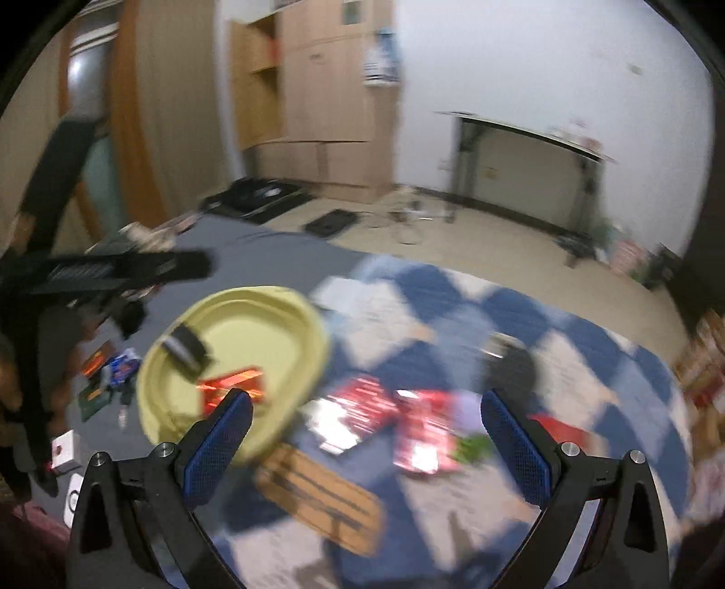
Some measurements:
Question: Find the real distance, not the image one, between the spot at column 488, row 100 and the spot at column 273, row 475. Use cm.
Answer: roughly 208.3 cm

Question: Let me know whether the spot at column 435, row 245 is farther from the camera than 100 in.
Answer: no

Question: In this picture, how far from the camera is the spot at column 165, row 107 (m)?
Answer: Its depth is about 1.279 m.

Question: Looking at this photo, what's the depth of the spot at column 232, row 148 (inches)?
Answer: I'd say 75.8 in.

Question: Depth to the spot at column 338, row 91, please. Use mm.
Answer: Somewhere near 1446 mm.

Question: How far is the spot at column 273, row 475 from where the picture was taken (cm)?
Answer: Estimated at 26.9 cm.

